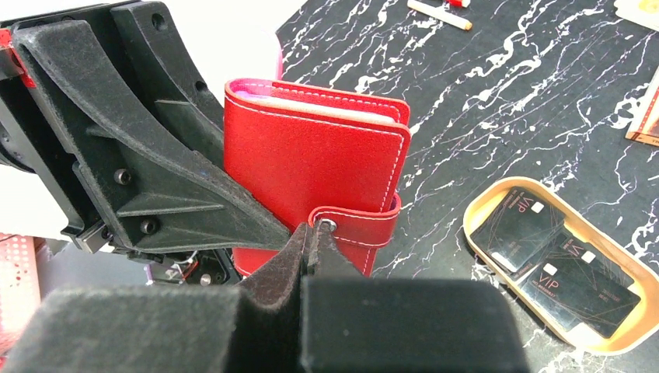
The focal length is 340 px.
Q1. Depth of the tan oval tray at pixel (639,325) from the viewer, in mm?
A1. I'd say 316 mm.

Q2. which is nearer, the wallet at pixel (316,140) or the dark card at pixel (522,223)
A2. The wallet is closer.

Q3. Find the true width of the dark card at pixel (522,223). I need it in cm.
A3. 8.6 cm

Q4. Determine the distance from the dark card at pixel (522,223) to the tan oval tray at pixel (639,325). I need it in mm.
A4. They're about 133 mm apart.

